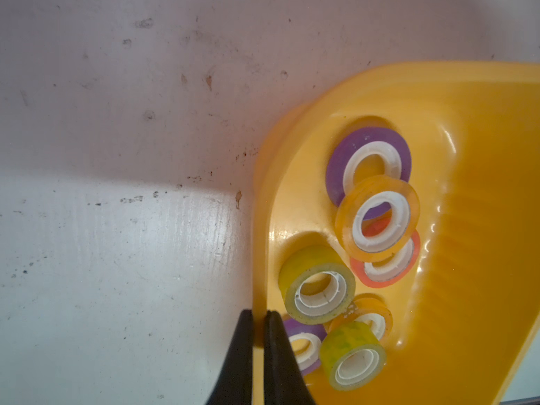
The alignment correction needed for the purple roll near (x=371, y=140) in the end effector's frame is 6.7 cm right and 5.1 cm up.
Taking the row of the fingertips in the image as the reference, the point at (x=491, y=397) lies below it.
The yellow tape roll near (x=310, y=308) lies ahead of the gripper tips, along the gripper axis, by 4.9 cm.
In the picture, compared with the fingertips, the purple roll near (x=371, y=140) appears higher.
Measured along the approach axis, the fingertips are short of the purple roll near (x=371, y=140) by 7.3 cm.
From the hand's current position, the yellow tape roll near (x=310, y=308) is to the right.
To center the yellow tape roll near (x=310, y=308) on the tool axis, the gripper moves 3.7 cm right and 5.2 cm down.
